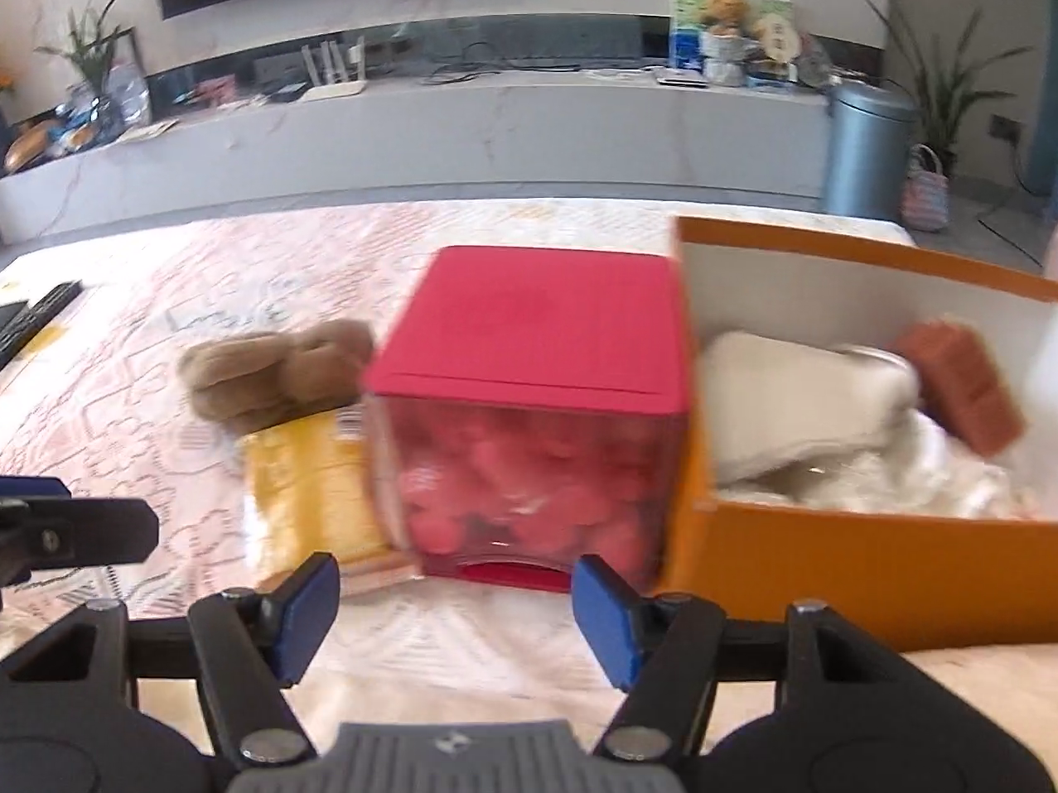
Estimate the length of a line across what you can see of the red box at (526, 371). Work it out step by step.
Actual size ~ 15.7 cm
Edge pixels: (516, 584), (533, 249)
Apparent size = sqrt((533 - 516)**2 + (584 - 249)**2) = 335 px
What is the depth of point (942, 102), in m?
1.286
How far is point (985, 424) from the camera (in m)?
0.222
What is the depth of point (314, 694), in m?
0.250
